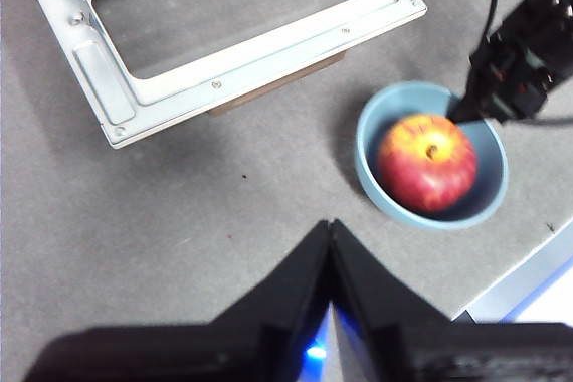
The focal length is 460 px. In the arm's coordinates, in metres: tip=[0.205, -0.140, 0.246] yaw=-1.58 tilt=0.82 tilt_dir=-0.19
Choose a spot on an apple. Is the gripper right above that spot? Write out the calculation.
Apple: pixel (427, 161)
Spot straight below the gripper: (272, 321)
Offset right in the picture ≈ 0.103 m
Offset up in the picture ≈ 0.105 m
Picture right, in the arm's axes = (cos(yaw), sin(yaw)) = (cos(-1.58), sin(-1.58)) = (-0.009, -1.000)
Picture up, in the arm's axes = (-sin(yaw), cos(yaw)) = (1.000, -0.009)
Move = offset right × picture right + offset up × picture up = 0.103 × (-0.009, -1.000) + 0.105 × (1.000, -0.009) = (0.104, -0.104) m
Target = tip + move = (0.205, -0.140) + (0.104, -0.104) = (0.309, -0.244) m
Distance to move = √(0.104² + (-0.104)²) = 0.147 m
Lined up (within 0.02 m)? 0.147 ≥ 0.02, so no
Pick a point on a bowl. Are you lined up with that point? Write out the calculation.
Bowl: pixel (405, 99)
Spot straight below the gripper: (272, 321)
Offset right in the picture ≈ 0.095 m
Offset up in the picture ≈ 0.165 m
Picture right, in the arm's axes = (cos(yaw), sin(yaw)) = (cos(-1.58), sin(-1.58)) = (-0.009, -1.000)
Picture up, in the arm's axes = (-sin(yaw), cos(yaw)) = (1.000, -0.009)
Move = offset right × picture right + offset up × picture up = 0.095 × (-0.009, -1.000) + 0.165 × (1.000, -0.009) = (0.164, -0.096) m
Target = tip + move = (0.205, -0.140) + (0.164, -0.096) = (0.369, -0.236) m
Distance to move = √(0.164² + (-0.096)²) = 0.190 m
Lined up (within 0.02 m)? 0.190 ≥ 0.02, so no
